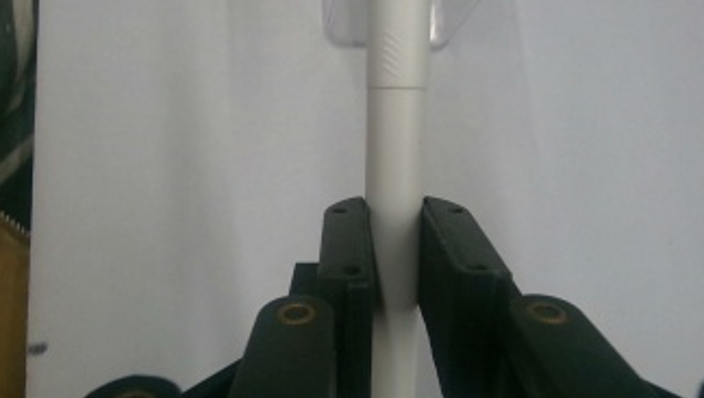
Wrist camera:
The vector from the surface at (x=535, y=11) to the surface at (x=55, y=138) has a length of 23.4 cm.
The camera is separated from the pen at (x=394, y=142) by 8.5 cm.
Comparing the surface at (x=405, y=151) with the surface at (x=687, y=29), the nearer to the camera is the surface at (x=405, y=151).
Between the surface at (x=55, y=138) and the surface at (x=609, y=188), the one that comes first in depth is the surface at (x=55, y=138).
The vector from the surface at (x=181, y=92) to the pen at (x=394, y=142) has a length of 14.1 cm.
